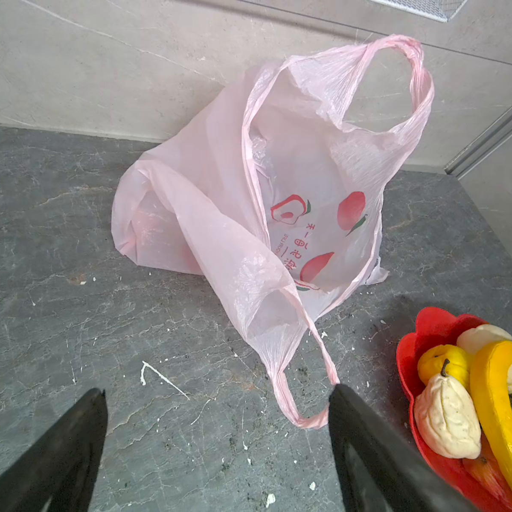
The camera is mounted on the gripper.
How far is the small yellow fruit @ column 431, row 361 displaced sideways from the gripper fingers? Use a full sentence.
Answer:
Lining my fingers up with the small yellow fruit @ column 431, row 361 takes a sideways move of 11.7 in right.
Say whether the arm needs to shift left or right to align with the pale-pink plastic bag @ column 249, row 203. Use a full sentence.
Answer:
Horizontally, the pale-pink plastic bag is offset from the gripper to the right.
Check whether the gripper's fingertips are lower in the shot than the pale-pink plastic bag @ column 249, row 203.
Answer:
Yes.
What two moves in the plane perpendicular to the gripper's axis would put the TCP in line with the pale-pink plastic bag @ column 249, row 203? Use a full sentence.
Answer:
In gripper coordinates, pointing the fingers straight at the pale-pink plastic bag @ column 249, row 203 calls for a shift of 1.5 in right and 0.9 in down.
